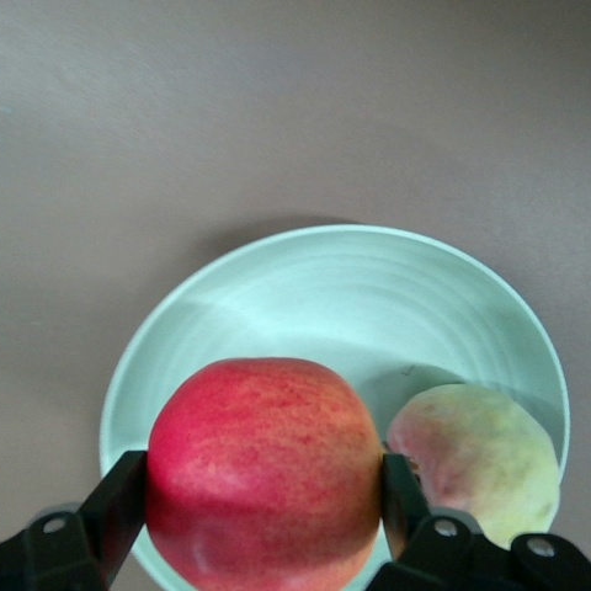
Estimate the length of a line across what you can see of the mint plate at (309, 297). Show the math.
Actual span ≈ 19.7 cm
Edge pixels: (125, 349), (553, 348)
Span in pixels = √((553 - 125)² + (349 - 348)²) = 428 px
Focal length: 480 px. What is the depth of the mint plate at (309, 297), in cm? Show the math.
Depth = focal length · actual span / span in pixels = 480 · 19.7 / 428 = 22.1 cm
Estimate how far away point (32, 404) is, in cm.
24.1
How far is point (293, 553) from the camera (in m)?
0.121
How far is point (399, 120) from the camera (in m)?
0.220
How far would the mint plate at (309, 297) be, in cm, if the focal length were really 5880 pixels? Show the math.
Depth = focal length · actual span / span in pixels = 5880 · 19.7 / 428 = 270.6 cm
